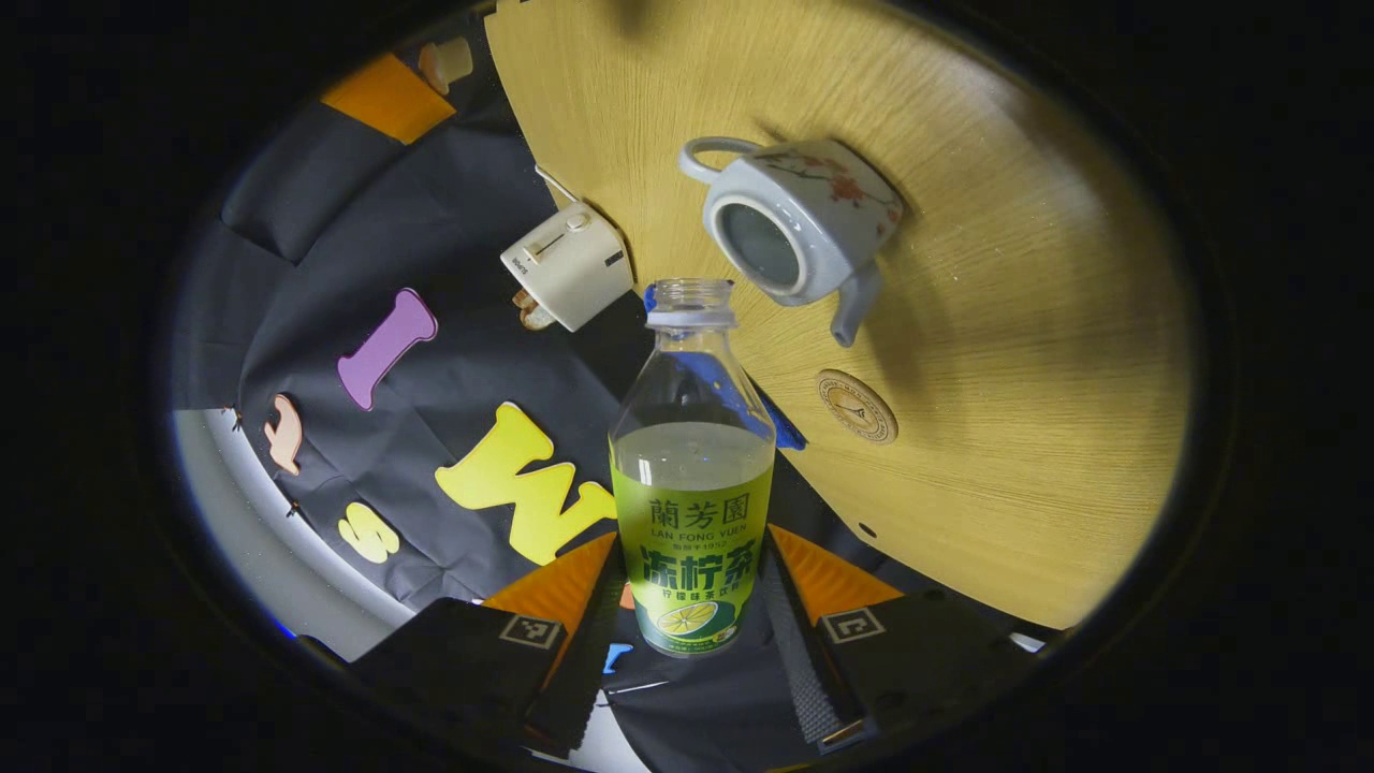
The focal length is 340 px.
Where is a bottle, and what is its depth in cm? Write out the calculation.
Pixel: (693, 436)
Endpoints: (612, 472), (773, 461)
Span in the image = √((773 - 612)² + (472 - 461)²) = 161 px
Actual span ≈ 5.2 cm
Distance from the camera = focal length × actual span / span in the image = 340 × 5.2 / 161 = 11.0 cm
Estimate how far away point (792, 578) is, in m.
0.10
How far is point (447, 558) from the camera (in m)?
0.59
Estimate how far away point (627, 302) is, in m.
0.59
